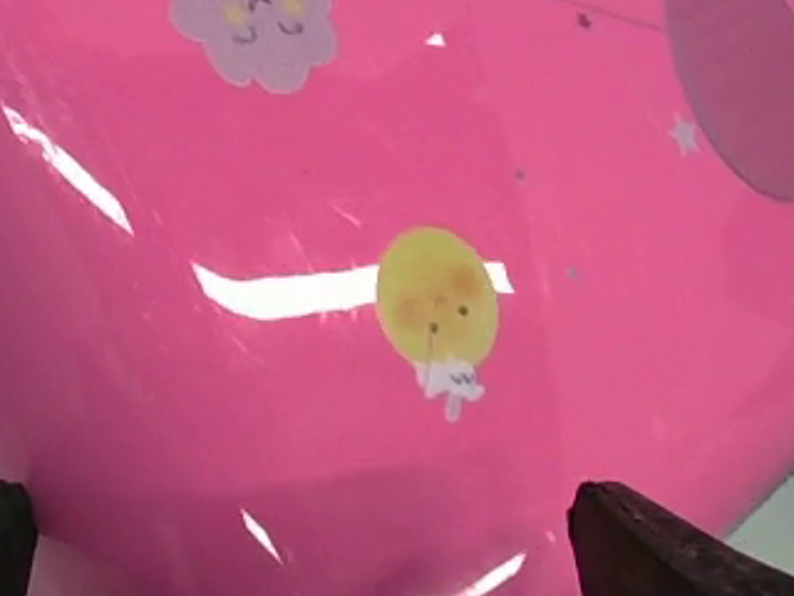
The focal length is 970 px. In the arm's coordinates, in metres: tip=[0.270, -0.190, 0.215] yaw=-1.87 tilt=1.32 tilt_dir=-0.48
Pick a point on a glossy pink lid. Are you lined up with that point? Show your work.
Glossy pink lid: at (296, 177)
Going straight down, the gripper lands at: (306, 502)
Error right in the image ≈ -0.008 m
Error up in the image ≈ 0.050 m
Image right, in the arm's axes = (cos(yaw), sin(yaw)) = (cos(-1.87), sin(-1.87)) = (-0.295, -0.956)
Image up, in the arm's axes = (-sin(yaw), cos(yaw)) = (0.956, -0.295)
Move = error right × image right + error up × image up = -0.008 × (-0.295, -0.956) + 0.050 × (0.956, -0.295) = (0.050, -0.007) m
Target = tip + move = (0.270, -0.190) + (0.050, -0.007) = (0.320, -0.197) m
Distance to move = √(0.050² + (-0.007)²) = 0.050 m
Lined up (within 0.02 m)? 0.050 ≥ 0.02, so no
